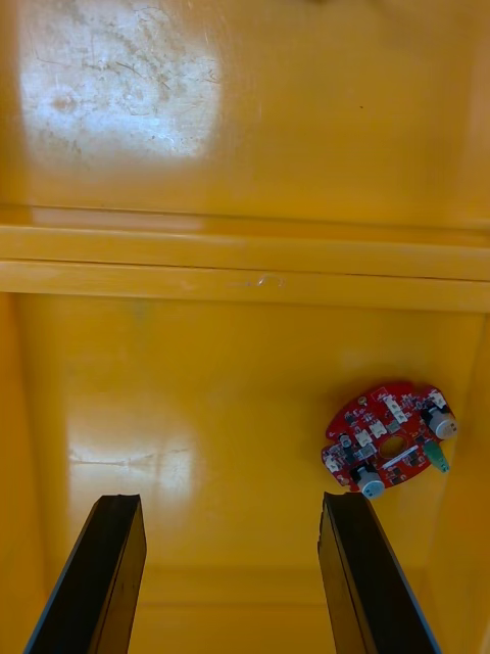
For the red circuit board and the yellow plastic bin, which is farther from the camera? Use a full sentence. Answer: In terms of distance to the camera, between the red circuit board and the yellow plastic bin the larger belongs to the red circuit board.
